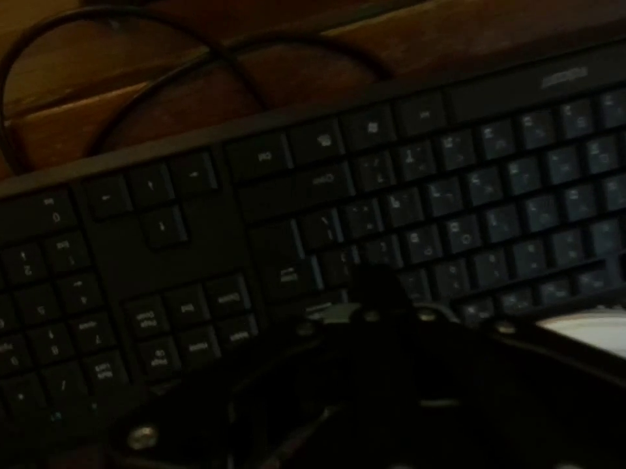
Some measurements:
[INFO] depth at the spot at x=412, y=146: 22 centimetres
[INFO] depth at the spot at x=601, y=256: 24 centimetres
[INFO] depth at the spot at x=10, y=231: 20 centimetres
[INFO] depth at the spot at x=508, y=203: 23 centimetres
[INFO] depth at the spot at x=244, y=237: 22 centimetres
